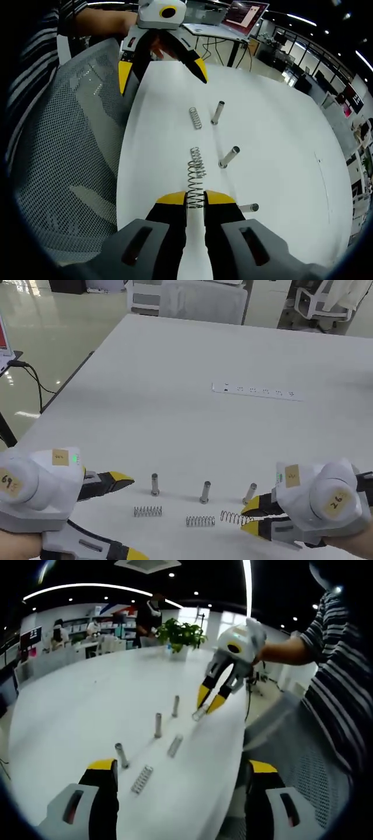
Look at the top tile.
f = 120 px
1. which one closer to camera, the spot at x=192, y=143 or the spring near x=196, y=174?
spring near x=196, y=174
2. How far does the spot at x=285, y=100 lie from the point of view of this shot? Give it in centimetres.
42.2
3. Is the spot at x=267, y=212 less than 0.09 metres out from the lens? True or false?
False
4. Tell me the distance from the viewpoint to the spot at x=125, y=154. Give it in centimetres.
19.9
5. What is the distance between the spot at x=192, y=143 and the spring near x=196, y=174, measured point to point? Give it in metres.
0.060
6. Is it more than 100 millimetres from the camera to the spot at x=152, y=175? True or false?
True
